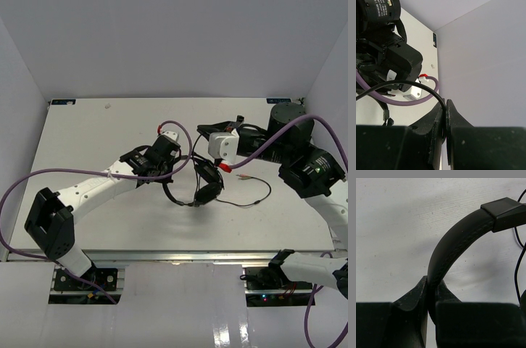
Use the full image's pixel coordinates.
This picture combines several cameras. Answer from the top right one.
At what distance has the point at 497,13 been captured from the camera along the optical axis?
73.6 cm

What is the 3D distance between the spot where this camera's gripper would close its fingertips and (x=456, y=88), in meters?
0.66

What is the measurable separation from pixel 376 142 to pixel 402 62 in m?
0.19

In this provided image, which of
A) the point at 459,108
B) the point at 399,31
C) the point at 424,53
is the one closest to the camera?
the point at 399,31

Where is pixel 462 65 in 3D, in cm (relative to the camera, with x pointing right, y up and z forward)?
(12.7, 11.6, 81.3)

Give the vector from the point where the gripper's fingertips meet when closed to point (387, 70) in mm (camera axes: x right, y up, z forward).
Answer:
(-88, 41, 71)

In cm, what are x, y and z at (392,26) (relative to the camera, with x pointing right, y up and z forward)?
(-8.1, 9.9, 24.0)

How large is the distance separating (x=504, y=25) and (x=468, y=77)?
32.6 cm

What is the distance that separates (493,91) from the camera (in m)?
0.67

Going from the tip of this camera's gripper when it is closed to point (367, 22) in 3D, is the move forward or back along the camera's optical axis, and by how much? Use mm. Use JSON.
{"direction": "forward", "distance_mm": 35}

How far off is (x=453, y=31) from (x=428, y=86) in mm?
406

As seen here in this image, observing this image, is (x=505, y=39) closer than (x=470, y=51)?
Yes

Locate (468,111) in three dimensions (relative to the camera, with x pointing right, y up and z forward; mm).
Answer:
(146, -140, 727)

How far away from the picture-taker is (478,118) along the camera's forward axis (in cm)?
68.4

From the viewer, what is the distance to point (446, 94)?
2.761ft

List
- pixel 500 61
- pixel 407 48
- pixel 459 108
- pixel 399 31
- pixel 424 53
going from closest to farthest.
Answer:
pixel 407 48, pixel 399 31, pixel 500 61, pixel 459 108, pixel 424 53

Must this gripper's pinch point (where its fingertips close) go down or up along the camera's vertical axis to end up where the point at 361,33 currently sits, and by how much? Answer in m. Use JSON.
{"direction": "up", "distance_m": 0.089}

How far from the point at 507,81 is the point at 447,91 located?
1.157 ft

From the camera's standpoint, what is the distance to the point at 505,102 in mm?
619

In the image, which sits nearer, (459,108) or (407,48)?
(407,48)

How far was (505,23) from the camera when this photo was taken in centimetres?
69.4

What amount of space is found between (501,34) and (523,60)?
187mm

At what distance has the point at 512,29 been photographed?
664 mm

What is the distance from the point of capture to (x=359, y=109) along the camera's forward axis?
491 millimetres

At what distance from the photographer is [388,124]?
32.5 cm

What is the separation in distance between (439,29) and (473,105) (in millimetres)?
598

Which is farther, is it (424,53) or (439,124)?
(424,53)
